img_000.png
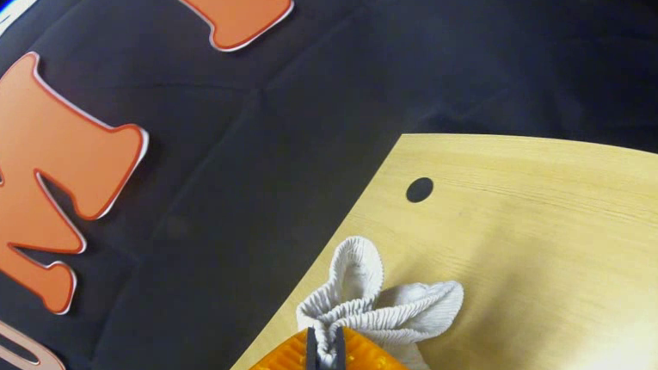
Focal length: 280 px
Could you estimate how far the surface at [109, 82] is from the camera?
Relative to the camera, the surface at [109, 82] sits at a depth of 0.262 metres.

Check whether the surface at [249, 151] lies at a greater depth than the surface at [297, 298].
no

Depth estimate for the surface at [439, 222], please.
The surface at [439, 222] sits 0.378 metres from the camera.

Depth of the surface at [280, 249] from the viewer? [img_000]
From where the picture was taken, the surface at [280, 249] is about 0.488 metres away.

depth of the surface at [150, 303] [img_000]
The depth of the surface at [150, 303] is 0.354 metres.

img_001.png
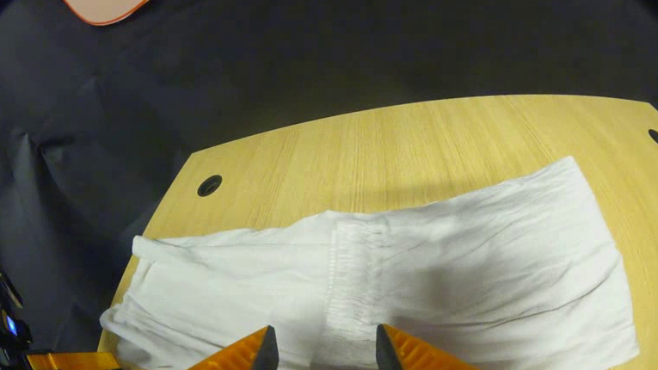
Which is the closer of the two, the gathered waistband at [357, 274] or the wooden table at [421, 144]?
The gathered waistband at [357, 274] and the wooden table at [421, 144] differ in depth, and the closer of them is the gathered waistband.

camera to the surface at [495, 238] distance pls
Relative to the camera, the surface at [495, 238] sits at a depth of 0.213 metres.

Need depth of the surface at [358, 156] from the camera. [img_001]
The depth at the surface at [358, 156] is 0.405 metres.

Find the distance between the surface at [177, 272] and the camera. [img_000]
The z-distance from the camera to the surface at [177, 272] is 0.379 metres.

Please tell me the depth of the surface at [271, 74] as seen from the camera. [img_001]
By my estimate, the surface at [271, 74] is 0.400 metres from the camera.

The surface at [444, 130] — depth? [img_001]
The estimated depth of the surface at [444, 130] from the camera is 0.386 metres.

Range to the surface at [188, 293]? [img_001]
By my estimate, the surface at [188, 293] is 0.283 metres from the camera.

